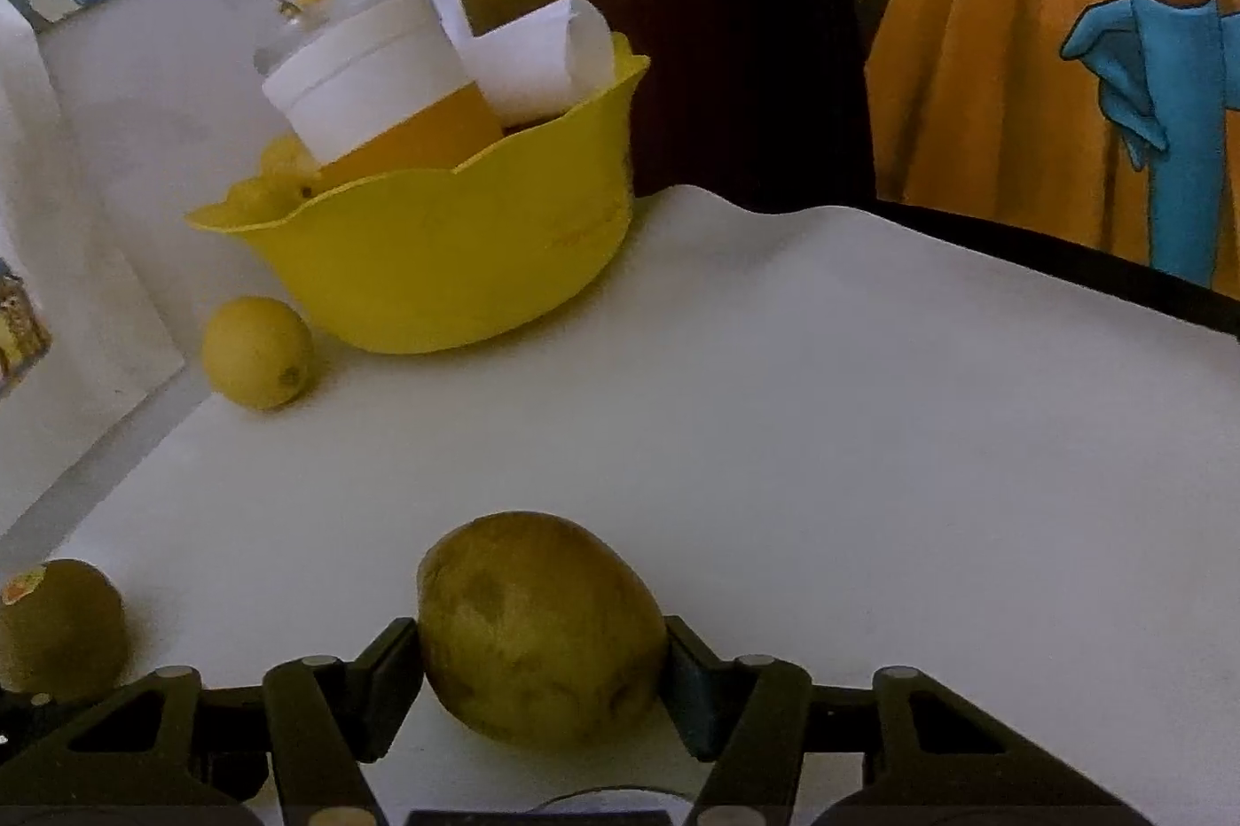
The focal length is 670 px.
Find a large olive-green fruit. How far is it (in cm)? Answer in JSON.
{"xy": [539, 624], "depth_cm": 11.7}
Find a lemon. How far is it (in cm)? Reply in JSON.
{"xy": [256, 351], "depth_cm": 28.2}
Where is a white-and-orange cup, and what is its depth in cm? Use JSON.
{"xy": [372, 94], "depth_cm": 22.5}
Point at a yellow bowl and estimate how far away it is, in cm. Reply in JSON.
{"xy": [441, 261], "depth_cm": 23.6}
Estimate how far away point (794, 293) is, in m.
0.256
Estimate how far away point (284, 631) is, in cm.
20.8
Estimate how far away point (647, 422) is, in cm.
22.9
